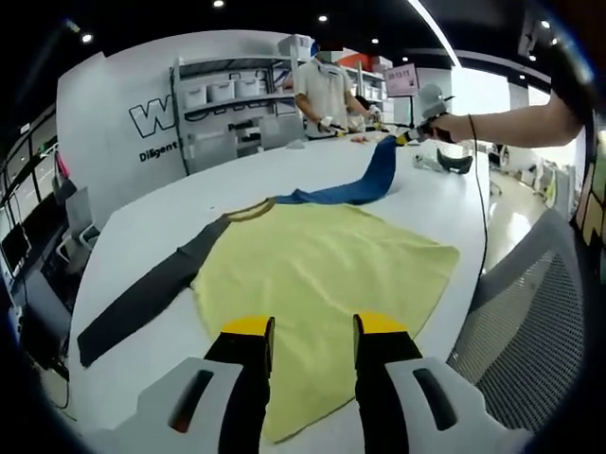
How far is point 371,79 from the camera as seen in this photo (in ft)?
11.211

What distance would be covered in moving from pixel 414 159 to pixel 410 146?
52.5 cm

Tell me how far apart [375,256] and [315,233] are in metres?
0.117

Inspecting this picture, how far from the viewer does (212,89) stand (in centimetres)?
160.7

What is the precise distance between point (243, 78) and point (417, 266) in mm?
3148

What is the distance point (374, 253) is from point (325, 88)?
145.9 centimetres

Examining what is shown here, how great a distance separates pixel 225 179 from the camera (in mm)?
738

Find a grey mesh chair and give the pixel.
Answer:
(530, 322)

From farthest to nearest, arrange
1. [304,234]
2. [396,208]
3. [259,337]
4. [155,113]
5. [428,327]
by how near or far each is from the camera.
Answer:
[155,113], [396,208], [304,234], [428,327], [259,337]

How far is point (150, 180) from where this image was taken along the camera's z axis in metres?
1.893

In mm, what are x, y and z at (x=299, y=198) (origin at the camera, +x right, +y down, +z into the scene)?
(-20, -69, 482)

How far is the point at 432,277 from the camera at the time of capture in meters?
0.242

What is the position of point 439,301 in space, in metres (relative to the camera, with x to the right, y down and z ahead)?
(0.171, 0.097, 0.207)

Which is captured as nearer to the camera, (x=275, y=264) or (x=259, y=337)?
(x=259, y=337)

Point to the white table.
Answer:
(133, 236)

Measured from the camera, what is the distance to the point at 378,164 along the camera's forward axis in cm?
49.2

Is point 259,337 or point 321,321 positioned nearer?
point 259,337

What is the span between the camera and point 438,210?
40.1 centimetres

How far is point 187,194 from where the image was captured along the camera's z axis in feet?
2.144
